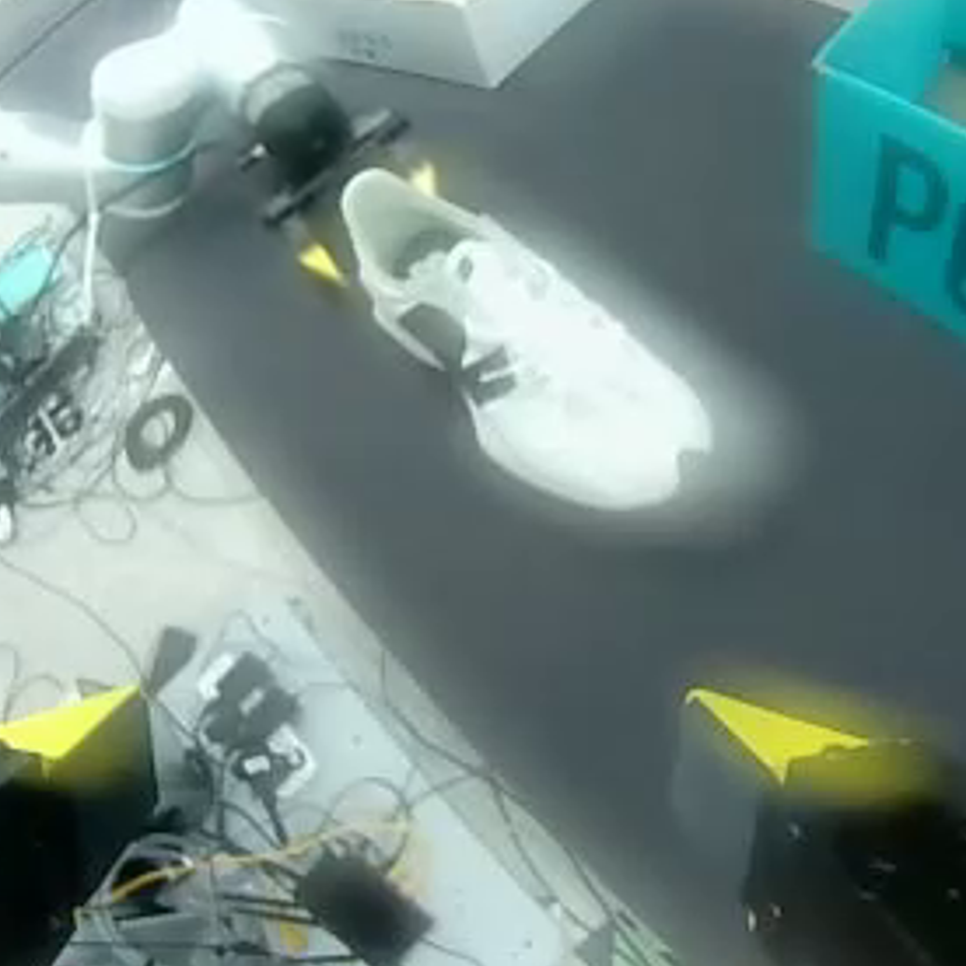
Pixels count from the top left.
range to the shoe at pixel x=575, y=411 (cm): 40.6
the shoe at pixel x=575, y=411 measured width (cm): 9.3
